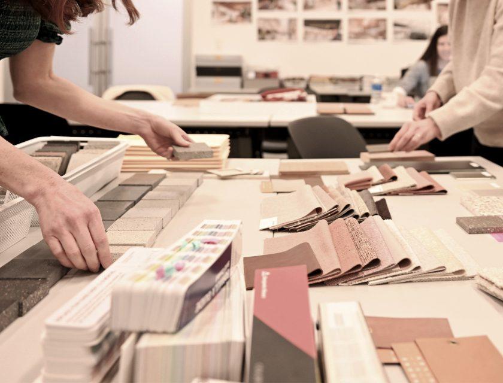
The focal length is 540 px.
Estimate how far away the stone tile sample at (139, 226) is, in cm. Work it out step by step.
Edge pixels: (113, 222), (163, 228)
Real size: about 11.8 cm
Size in pixels = sqrt((163 - 113)^2 + (228 - 222)^2) = 50 px
Distance from the camera = focal length * real size / size in pixels = 540 * 11.8 / 50 = 127.4 cm
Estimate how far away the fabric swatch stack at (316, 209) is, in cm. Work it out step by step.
Edge pixels: (259, 221), (386, 202)
Real size: about 33.4 cm
Size in pixels = sqrt((386 - 259)^2 + (221 - 202)^2) = 128 px
Distance from the camera = focal length * real size / size in pixels = 540 * 33.4 / 128 = 140.9 cm
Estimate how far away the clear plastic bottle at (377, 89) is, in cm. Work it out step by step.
Edge pixels: (376, 77), (376, 103)
Real size: about 23.7 cm
Size in pixels = 103 - 77 = 26 px
Distance from the camera = focal length * real size / size in pixels = 540 * 23.7 / 26 = 492.2 cm
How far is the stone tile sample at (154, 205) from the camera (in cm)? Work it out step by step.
Edge pixels: (140, 200), (178, 210)
Real size: about 10.9 cm
Size in pixels = sqrt((178 - 140)^2 + (210 - 200)^2) = 39 px
Distance from the camera = focal length * real size / size in pixels = 540 * 10.9 / 39 = 150.9 cm
